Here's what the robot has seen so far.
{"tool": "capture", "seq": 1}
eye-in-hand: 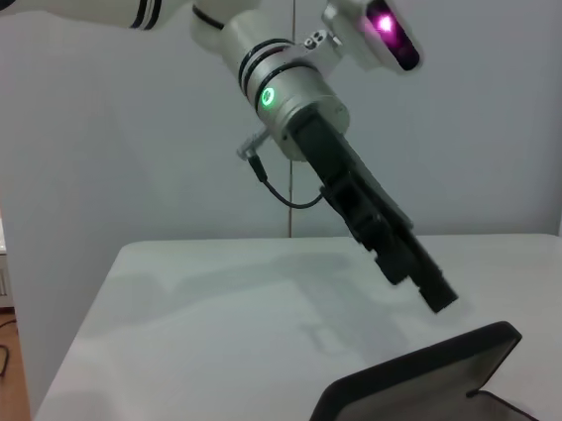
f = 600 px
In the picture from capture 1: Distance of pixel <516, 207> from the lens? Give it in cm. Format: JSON {"estimate_cm": 81.5}
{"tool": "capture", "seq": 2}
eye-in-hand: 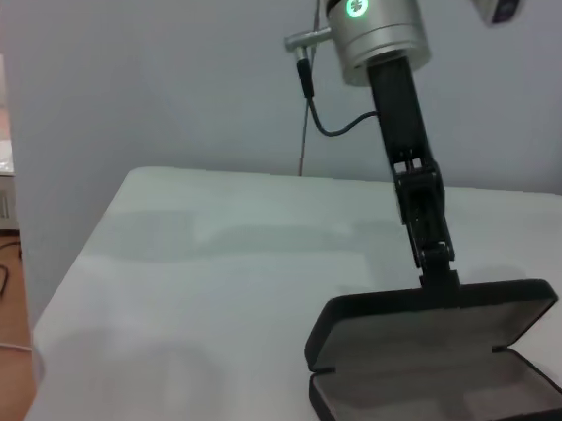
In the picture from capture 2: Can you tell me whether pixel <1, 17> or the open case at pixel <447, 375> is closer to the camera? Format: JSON {"estimate": "open case at pixel <447, 375>"}
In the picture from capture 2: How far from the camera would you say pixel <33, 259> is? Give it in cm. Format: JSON {"estimate_cm": 83.0}
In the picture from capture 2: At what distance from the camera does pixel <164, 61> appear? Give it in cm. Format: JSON {"estimate_cm": 72.3}
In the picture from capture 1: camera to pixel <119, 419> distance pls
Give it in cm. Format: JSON {"estimate_cm": 45.6}
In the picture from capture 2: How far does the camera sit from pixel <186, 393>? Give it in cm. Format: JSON {"estimate_cm": 40.2}
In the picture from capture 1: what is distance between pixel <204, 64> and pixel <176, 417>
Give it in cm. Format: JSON {"estimate_cm": 42.3}
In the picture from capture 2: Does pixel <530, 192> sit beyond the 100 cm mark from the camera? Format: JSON {"estimate": false}
